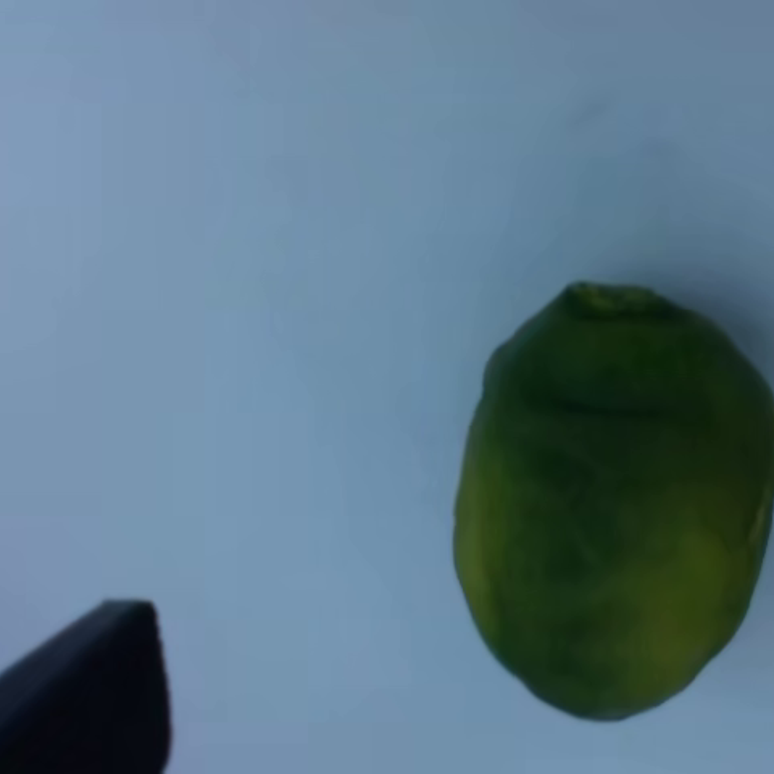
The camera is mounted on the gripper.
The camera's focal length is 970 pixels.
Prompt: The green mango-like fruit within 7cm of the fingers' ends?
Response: Yes

